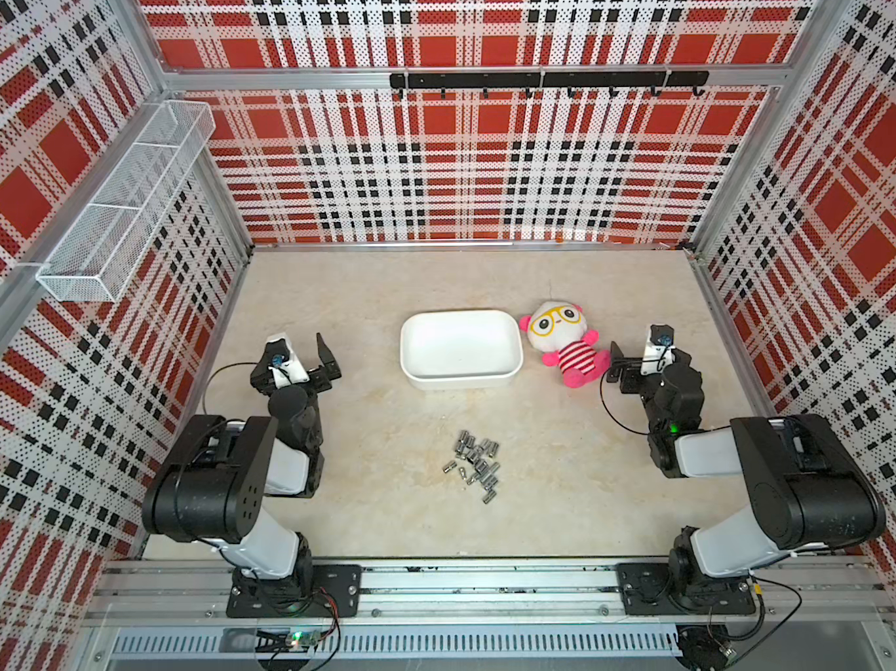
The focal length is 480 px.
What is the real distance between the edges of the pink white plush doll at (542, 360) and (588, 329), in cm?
11.5
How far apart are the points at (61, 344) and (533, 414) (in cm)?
77.9
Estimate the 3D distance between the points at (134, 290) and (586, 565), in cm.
90.7
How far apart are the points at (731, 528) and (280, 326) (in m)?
0.906
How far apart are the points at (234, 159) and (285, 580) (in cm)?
85.4
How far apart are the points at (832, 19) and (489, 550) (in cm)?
107.3
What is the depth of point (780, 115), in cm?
95.4
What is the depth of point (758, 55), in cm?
90.4
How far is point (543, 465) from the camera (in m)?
0.889
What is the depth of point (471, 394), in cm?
97.0
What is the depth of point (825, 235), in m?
0.866
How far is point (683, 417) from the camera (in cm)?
72.2
